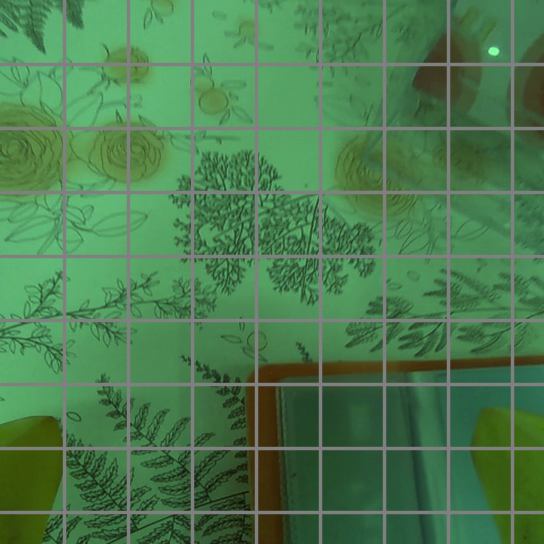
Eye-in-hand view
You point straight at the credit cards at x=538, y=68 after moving 10 cm to the right and 7 cm up.
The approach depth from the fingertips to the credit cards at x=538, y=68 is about 11 cm.
